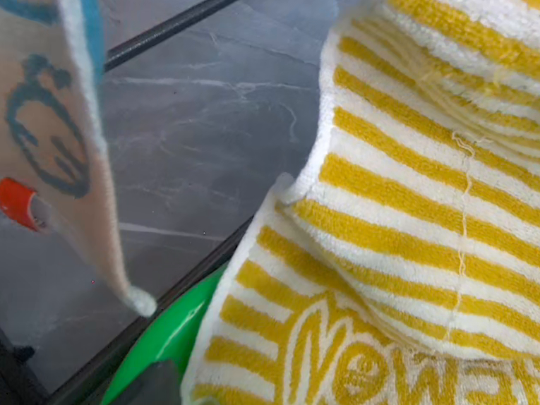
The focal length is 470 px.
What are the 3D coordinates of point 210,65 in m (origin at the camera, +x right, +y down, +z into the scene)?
(-0.049, -0.111, 0.417)

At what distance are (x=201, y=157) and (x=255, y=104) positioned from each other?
0.060m

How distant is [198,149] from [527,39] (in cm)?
29.2

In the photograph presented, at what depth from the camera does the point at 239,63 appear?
1.370 feet

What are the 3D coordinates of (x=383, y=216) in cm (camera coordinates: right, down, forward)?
(4.2, 0.5, 17.5)

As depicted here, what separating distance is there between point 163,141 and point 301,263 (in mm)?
198

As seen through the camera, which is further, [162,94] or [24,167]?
[162,94]

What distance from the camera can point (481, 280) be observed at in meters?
0.196

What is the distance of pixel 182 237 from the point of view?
34.2 centimetres

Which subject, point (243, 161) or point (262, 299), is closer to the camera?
point (262, 299)

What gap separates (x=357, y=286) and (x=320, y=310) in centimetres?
4.0

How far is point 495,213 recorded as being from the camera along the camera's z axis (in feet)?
0.590

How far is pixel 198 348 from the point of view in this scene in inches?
8.11

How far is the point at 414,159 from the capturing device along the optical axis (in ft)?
0.549

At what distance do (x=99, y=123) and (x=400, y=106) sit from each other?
9.0 centimetres

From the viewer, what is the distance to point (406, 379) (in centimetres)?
23.0

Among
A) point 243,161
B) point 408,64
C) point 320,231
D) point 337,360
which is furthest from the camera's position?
point 243,161

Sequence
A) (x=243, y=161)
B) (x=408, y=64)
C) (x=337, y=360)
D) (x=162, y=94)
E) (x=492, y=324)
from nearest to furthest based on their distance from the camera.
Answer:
(x=408, y=64), (x=492, y=324), (x=337, y=360), (x=243, y=161), (x=162, y=94)

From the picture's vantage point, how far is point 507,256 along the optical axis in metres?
0.190

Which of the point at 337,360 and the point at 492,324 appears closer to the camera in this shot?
the point at 492,324

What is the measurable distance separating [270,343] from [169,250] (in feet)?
0.447

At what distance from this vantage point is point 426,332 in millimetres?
207

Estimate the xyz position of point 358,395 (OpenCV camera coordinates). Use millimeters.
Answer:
(42, 81, 229)
